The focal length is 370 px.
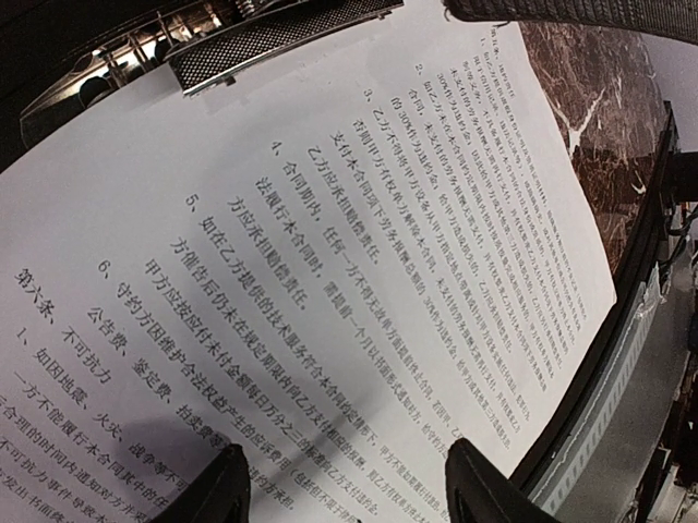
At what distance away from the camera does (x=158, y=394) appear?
0.08 meters

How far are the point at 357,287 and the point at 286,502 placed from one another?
0.236 feet

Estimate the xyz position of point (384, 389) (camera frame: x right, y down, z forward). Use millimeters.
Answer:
(14, 41, 115)

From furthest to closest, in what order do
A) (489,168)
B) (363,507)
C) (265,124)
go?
1. (489,168)
2. (363,507)
3. (265,124)

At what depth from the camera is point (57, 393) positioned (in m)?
0.07

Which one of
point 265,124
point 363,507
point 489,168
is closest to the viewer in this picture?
point 265,124

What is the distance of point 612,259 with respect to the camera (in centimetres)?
22.4

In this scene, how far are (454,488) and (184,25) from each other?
13.0cm

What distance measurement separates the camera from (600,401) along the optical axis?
0.732ft

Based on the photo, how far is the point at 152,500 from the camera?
0.08 m

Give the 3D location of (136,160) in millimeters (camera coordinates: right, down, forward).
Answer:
(-47, -24, 75)

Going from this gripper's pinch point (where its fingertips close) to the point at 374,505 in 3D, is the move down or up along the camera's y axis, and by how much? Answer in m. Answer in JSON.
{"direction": "down", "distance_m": 0.034}

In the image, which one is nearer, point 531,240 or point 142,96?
point 142,96

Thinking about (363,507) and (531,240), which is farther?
(531,240)

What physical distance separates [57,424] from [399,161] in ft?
0.40

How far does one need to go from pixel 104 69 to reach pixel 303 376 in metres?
0.10

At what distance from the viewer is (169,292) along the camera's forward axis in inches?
3.23

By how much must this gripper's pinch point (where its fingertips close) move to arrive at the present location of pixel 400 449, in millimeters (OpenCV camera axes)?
(19, 12, 28)

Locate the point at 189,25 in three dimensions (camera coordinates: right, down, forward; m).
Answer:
(-0.040, -0.063, 0.080)

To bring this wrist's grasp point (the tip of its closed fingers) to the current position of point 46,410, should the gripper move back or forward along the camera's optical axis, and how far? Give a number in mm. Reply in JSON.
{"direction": "back", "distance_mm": 27}

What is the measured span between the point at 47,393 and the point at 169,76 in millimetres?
81

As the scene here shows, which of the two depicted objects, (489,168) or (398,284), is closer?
(398,284)

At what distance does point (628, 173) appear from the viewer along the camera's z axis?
0.25 meters

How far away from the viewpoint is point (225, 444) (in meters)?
0.09

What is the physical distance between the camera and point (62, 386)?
68mm

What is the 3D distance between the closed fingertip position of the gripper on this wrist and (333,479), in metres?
0.02

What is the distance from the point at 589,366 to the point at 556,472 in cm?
7.6
